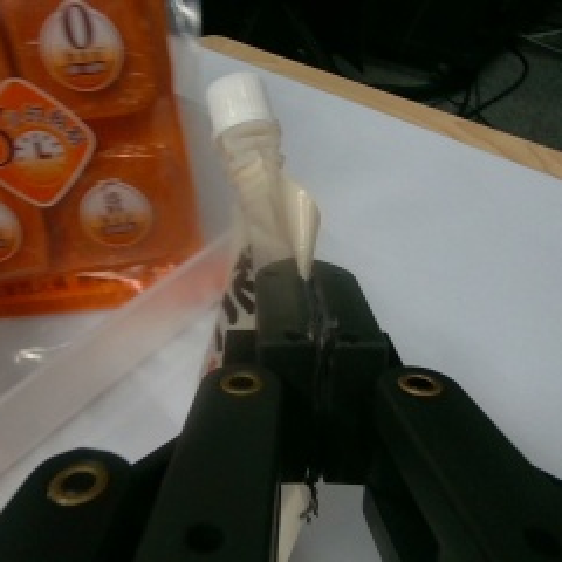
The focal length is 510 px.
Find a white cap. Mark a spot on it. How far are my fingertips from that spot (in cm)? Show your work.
Where the fingertips would meet: at (289, 310), depth ≈ 11.2 cm
White cap: at (235, 94), depth ≈ 10.4 cm
Ahead = object depth − fingertip depth = 10.4 − 11.2 = -0.8 cm
Right of the fingertips ≈ -1.2 cm
Down from the fingertips ≈ -4.4 cm
Distance = √(ahead² + right² + down²) = √((-0.8)² + (-1.2)² + (-4.4)²) = 4.6 cm
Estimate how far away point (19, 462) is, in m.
0.24
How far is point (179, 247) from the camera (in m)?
0.28
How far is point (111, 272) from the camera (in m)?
0.28
